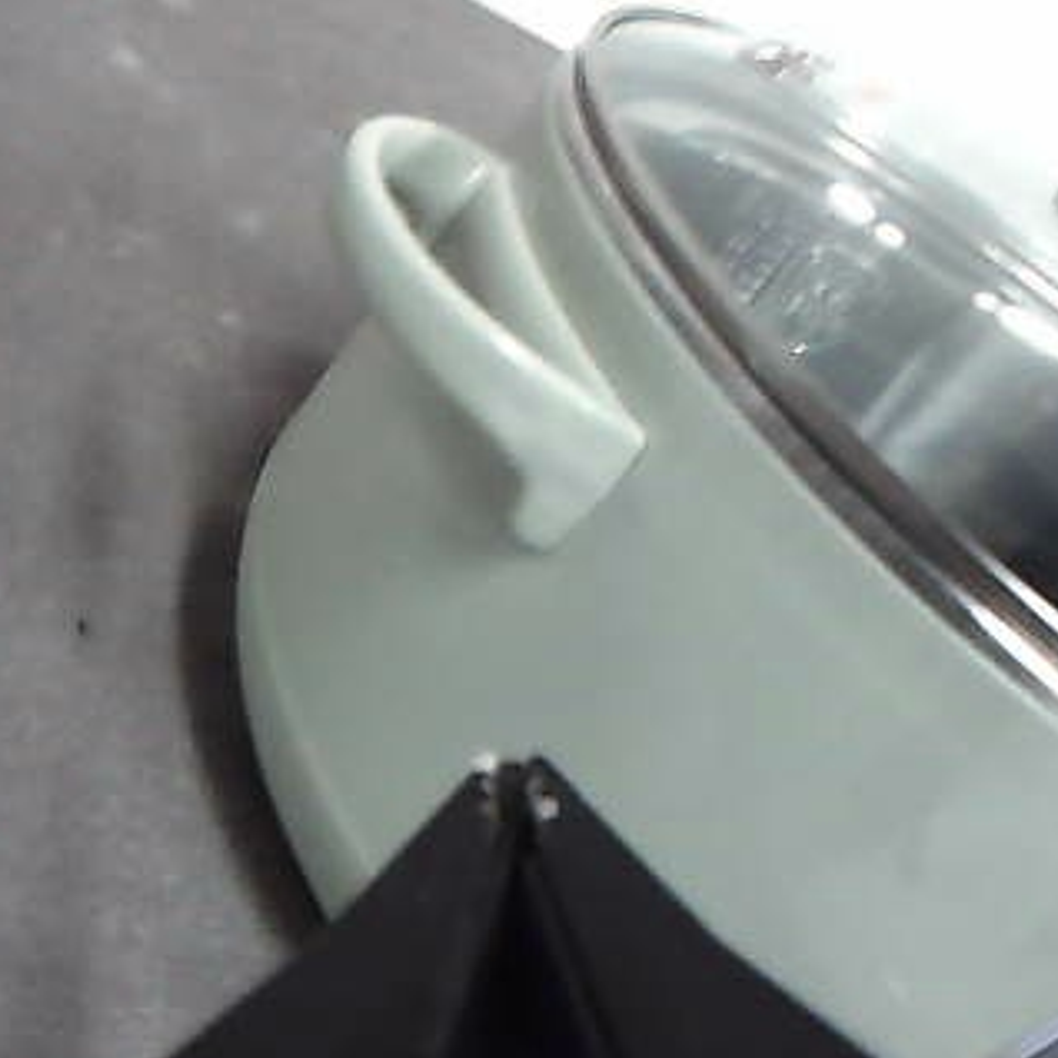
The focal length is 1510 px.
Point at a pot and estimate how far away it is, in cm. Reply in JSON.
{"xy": [913, 517], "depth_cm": 18.9}
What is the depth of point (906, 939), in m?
0.20
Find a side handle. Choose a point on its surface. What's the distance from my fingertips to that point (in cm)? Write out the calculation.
Where the fingertips would meet: pixel (513, 809), depth ≈ 13.3 cm
Side handle: pixel (530, 387), depth ≈ 19.8 cm
Forward = object depth - fingertip depth = 19.8 - 13.3 = 6.5 cm
Right of the fingertips ≈ 0.2 cm
Down from the fingertips ≈ -4.2 cm
Straight-line distance = √(forward² + right² + down²) = √(6.5² + 0.2² + (-4.2)²) = 7.7 cm
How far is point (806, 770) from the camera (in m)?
0.20
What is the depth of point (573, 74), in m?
0.26
